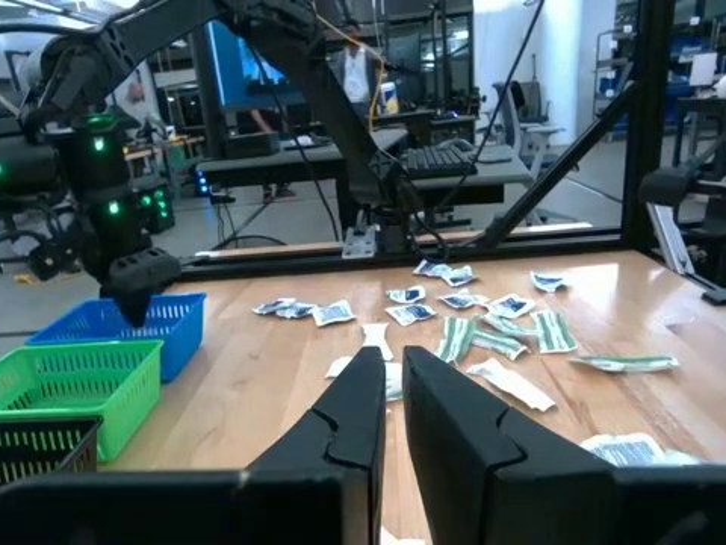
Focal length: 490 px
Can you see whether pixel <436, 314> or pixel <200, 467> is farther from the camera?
pixel <436, 314>
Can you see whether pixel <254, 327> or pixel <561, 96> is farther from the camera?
pixel <561, 96>
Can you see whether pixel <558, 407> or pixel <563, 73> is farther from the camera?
pixel <563, 73>
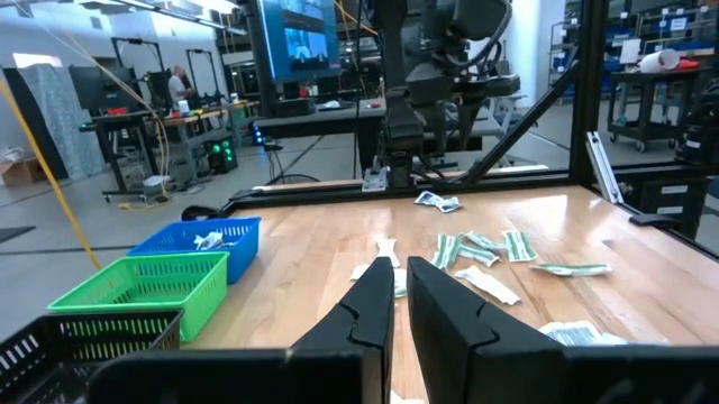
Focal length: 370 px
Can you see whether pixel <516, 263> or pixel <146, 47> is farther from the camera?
pixel <146, 47>
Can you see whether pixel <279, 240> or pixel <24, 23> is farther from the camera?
pixel <24, 23>
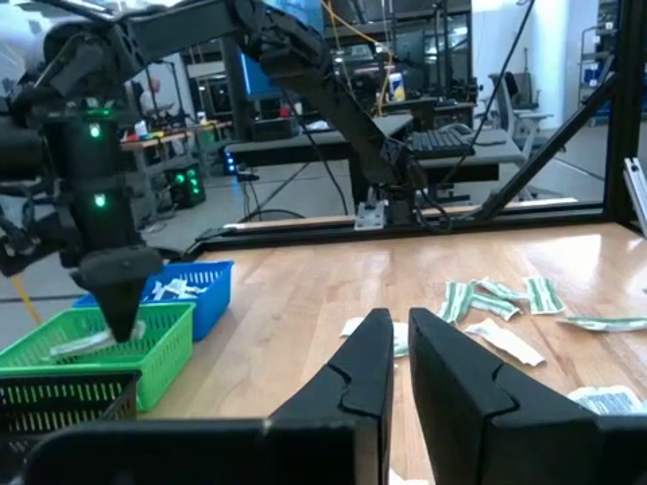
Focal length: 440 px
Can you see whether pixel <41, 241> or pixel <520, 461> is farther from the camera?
pixel <41, 241>
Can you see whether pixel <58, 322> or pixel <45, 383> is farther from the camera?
pixel <58, 322>
